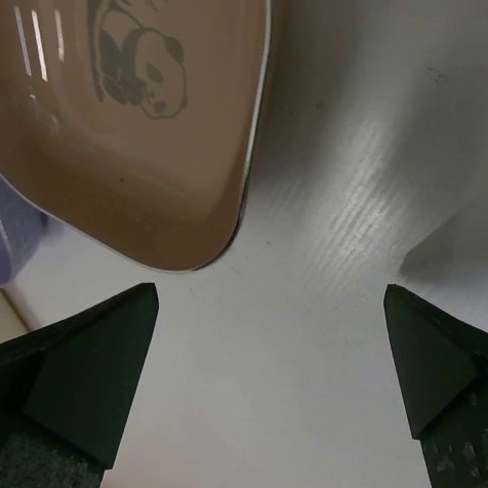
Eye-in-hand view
Compared with the fingertips, the brown plate at column 113, row 110 sits off to the side by 0.07m left.
